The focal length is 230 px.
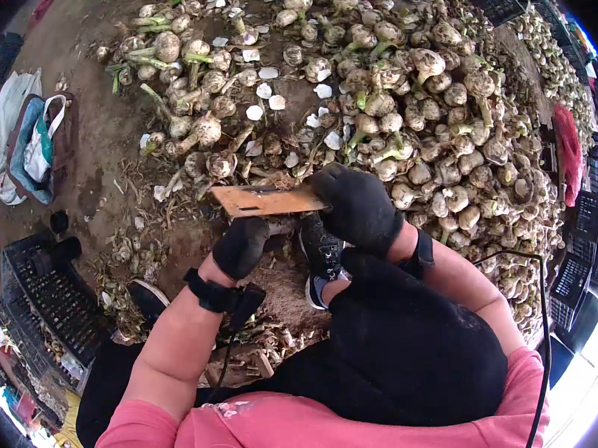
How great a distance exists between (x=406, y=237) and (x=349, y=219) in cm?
7.5

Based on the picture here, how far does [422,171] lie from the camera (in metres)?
0.421

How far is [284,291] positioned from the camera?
1.724ft

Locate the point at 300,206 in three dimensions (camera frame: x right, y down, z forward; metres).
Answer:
(0.002, -0.019, 0.240)

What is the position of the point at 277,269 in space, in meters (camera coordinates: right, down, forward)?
(-0.048, 0.104, 0.513)

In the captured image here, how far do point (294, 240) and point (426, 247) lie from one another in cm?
30.5

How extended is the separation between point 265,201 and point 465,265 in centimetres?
26.4

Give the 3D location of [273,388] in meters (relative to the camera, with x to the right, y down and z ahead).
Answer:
(-0.044, 0.294, 0.335)

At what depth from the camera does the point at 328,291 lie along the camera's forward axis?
0.419 m

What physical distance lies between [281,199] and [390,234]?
13.0 centimetres

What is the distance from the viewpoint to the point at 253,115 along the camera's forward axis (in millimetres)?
423

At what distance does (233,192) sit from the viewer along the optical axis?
21.8cm

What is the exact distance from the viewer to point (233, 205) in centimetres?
20.2

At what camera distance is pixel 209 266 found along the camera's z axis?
264mm

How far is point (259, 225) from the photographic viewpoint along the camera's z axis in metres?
0.260

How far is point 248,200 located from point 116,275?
507 mm

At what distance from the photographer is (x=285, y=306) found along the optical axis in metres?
0.531
